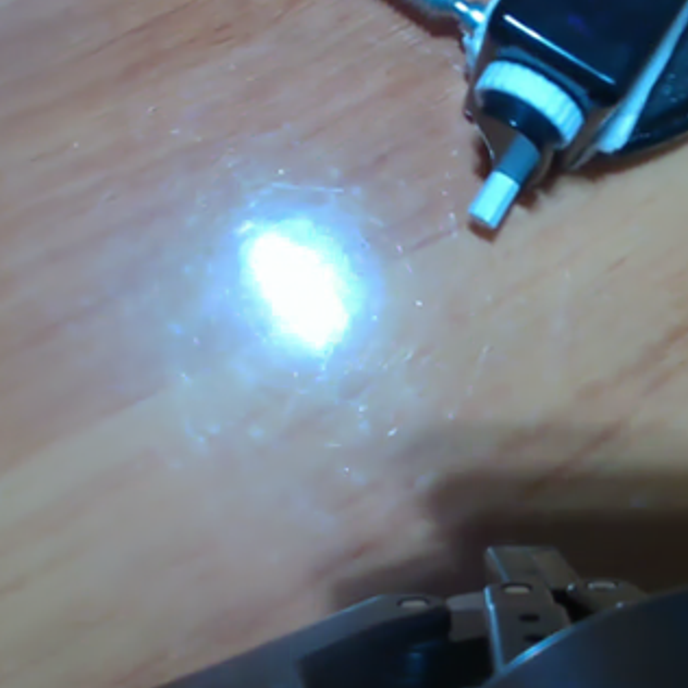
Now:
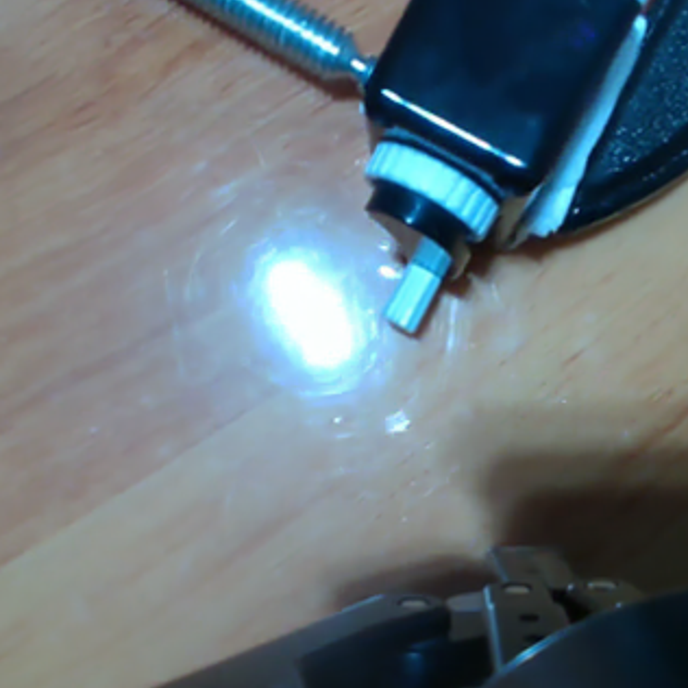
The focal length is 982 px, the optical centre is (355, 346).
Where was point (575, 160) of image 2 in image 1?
[641, 91]
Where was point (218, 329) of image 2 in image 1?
[323, 222]
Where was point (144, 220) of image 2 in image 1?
[267, 127]
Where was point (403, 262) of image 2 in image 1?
[483, 174]
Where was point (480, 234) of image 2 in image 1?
[566, 140]
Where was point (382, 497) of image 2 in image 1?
[451, 369]
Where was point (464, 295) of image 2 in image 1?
[531, 207]
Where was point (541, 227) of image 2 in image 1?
[607, 145]
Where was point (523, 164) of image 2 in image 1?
[612, 81]
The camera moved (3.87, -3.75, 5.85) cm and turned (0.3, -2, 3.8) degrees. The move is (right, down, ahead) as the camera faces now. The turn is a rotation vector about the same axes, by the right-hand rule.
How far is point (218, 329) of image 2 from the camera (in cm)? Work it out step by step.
Match in image 1: (323, 222)
Lens distortion: small
Without the rotation = (323, 222) rotated by (-0.3, 2, -3.8) degrees = (349, 229)
Disparity in x = 349 - 218 = 131 px
Pixels from centre = 349 - 355 = -6 px
Depth = (focal length · move right - pixels from centre · move ahead) / disparity = (982 · 3.87 - (-6) · 5.85) / 131 = (3800.34 - (-35.1)) / 131 = 3835.44 / 131 = 29.3 cm
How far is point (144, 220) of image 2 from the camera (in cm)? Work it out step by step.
Match in image 1: (267, 127)
Lens distortion: small
Without the rotation = (267, 127) rotated by (-0.3, 2, -3.8) degrees = (287, 138)
Disparity in x = 287 - 144 = 143 px
Pixels from centre = 287 - 355 = -68 px
Depth = (focal length · move right - pixels from centre · move ahead) / disparity = (982 · 3.87 - (-68) · 5.85) / 143 = (3800.34 - (-397.8)) / 143 = 4198.14 / 143 = 29.4 cm
